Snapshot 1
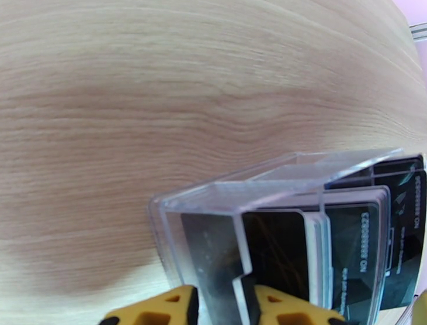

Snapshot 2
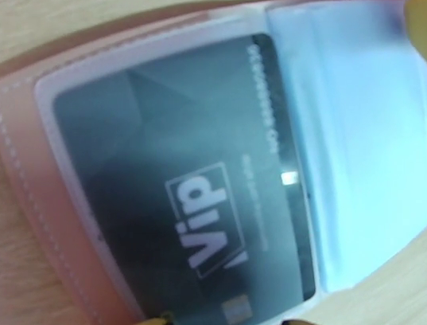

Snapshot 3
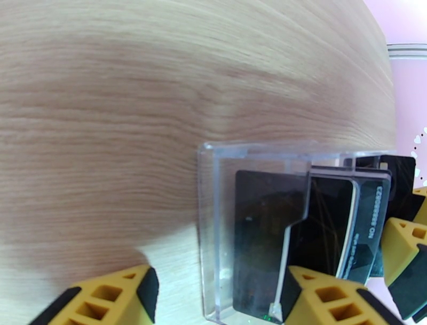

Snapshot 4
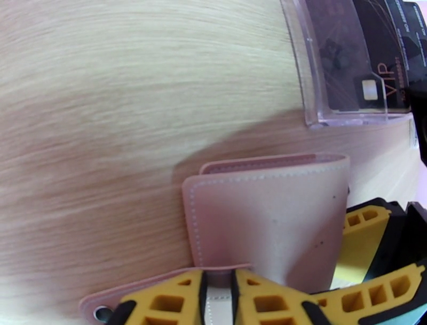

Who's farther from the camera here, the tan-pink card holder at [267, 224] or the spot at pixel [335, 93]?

spot at pixel [335, 93]

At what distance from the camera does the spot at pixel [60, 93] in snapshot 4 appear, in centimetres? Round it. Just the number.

6

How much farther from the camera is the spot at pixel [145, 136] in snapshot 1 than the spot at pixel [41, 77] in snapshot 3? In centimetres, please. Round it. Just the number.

5

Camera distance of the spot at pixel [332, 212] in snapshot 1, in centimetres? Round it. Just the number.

8

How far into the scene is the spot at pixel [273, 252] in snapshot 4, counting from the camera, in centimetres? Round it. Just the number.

9

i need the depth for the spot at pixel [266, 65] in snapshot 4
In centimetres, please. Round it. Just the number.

10

